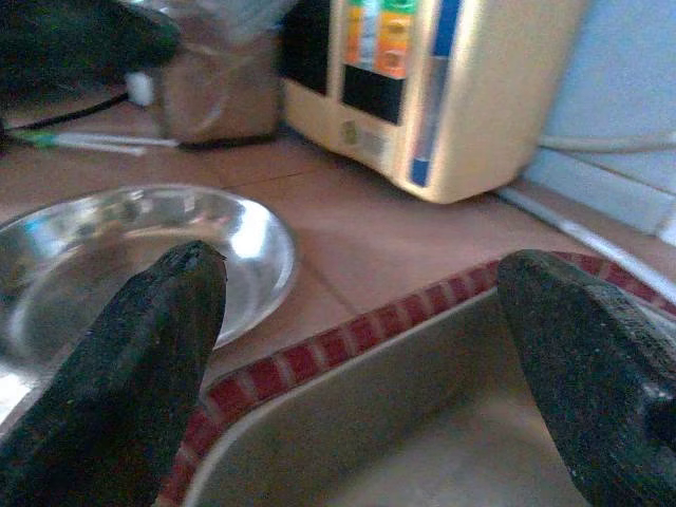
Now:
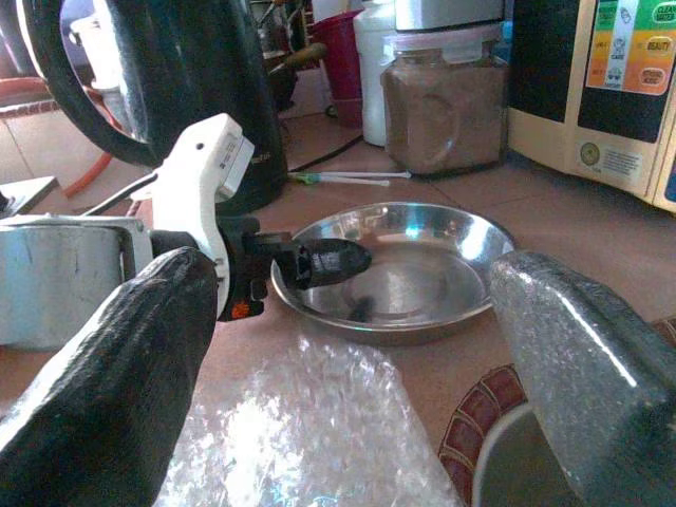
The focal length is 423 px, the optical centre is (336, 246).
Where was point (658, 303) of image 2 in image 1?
[393, 282]
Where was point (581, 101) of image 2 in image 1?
[341, 78]
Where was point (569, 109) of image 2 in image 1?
[331, 85]
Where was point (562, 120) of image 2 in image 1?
[326, 96]
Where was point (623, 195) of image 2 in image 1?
[378, 177]
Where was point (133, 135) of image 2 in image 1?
out of view
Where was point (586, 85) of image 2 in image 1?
[344, 61]
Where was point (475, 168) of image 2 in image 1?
[249, 140]
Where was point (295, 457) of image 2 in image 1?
out of view
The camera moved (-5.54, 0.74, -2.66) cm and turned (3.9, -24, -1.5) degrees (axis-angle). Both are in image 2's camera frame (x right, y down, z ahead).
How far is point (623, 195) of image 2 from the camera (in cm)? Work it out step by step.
In image 1: (378, 177)
Lens distortion: small
Without the rotation = (378, 177) rotated by (-3.9, 24, 1.5) degrees = (577, 203)
Disparity in x = 577 − 623 = -46 px
Pixels from centre = 577 − 336 = 241 px
Depth = (focal length × move right − pixels from centre × move ahead) ÷ disparity = (423 × (-5.54) − 241 × (-2.66)) ÷ (-46) = (-2343.42 − (-641.06)) ÷ (-46) = -1702.36 ÷ (-46) = 37.0 cm
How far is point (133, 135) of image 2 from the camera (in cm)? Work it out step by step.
In image 1: out of view, so can't triangulate
Depth by eye ≈ 43.0 cm
